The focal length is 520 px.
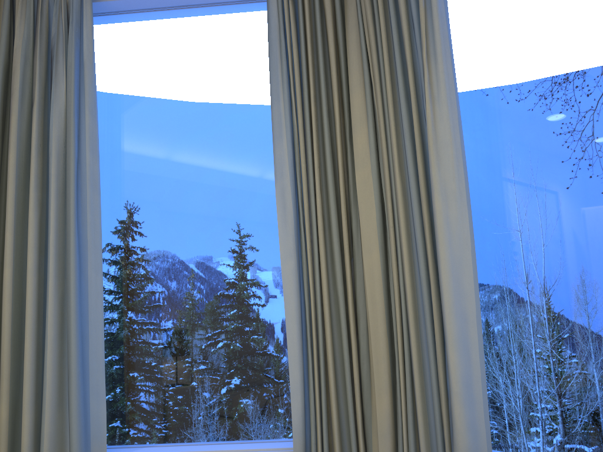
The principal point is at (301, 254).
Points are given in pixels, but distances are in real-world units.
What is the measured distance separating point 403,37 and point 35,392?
1.43 m

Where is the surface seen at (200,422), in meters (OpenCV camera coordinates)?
(-0.31, 0.52, 1.60)

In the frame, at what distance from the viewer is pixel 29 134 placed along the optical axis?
162 centimetres

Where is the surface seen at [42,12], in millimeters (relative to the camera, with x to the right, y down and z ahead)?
(-823, -769, 1657)

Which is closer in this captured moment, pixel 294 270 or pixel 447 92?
pixel 447 92

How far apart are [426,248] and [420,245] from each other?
19 mm

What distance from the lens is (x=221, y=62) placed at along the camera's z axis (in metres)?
1.75

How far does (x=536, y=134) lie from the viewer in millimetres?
1260

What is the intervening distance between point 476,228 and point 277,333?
669 mm

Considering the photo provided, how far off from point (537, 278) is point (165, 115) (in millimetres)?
1245

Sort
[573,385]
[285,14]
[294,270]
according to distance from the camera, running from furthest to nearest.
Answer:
[285,14] > [294,270] > [573,385]

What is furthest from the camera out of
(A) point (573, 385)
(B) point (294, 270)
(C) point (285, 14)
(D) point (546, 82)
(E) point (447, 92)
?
(C) point (285, 14)

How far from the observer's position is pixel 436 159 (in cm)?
132

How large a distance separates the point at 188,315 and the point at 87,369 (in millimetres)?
329

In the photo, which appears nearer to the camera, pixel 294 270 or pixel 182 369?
pixel 294 270

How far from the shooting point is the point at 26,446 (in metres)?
1.45

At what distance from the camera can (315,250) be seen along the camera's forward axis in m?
1.53

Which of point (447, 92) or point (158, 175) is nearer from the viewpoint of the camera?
point (447, 92)

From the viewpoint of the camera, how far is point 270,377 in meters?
1.60

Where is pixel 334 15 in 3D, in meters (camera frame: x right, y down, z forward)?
(0.10, -0.75, 1.63)

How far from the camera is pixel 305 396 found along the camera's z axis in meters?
1.50

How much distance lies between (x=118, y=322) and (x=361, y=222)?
83 centimetres

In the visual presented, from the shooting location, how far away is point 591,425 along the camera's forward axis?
1137 mm
